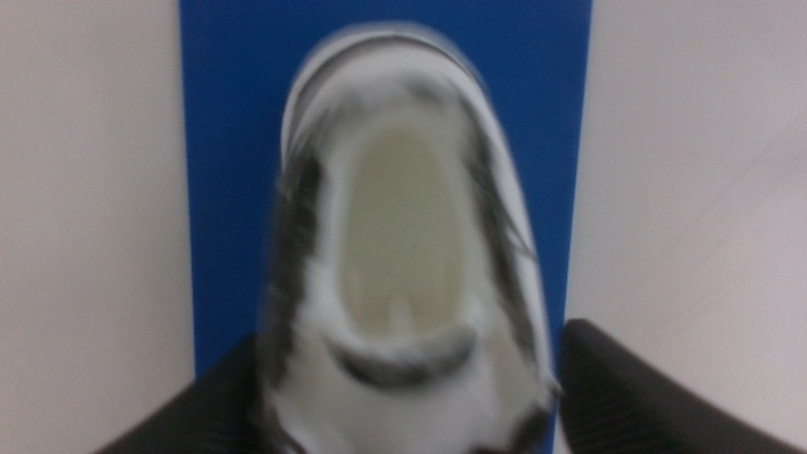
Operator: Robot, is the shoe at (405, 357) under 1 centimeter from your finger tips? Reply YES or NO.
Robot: NO
